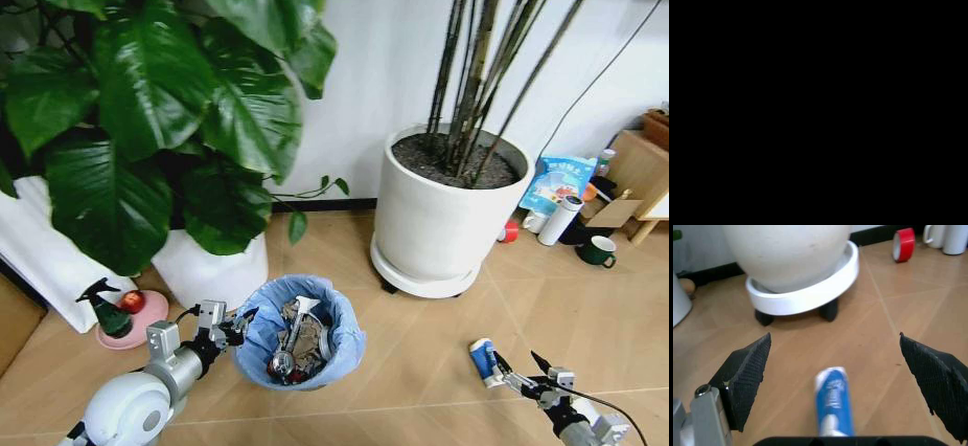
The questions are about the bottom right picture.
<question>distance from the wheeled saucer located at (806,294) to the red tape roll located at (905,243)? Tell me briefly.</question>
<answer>Roughly 442 millimeters in a straight line.</answer>
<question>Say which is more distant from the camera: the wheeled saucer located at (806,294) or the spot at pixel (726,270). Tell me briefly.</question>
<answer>The spot at pixel (726,270).</answer>
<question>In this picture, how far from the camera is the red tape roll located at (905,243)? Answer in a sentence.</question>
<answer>That's 571 millimeters.</answer>
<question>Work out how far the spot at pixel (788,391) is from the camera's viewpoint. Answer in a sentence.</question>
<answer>I'd say 360 millimeters.</answer>
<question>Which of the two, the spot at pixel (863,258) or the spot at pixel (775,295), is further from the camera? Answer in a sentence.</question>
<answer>That would be the spot at pixel (863,258).</answer>
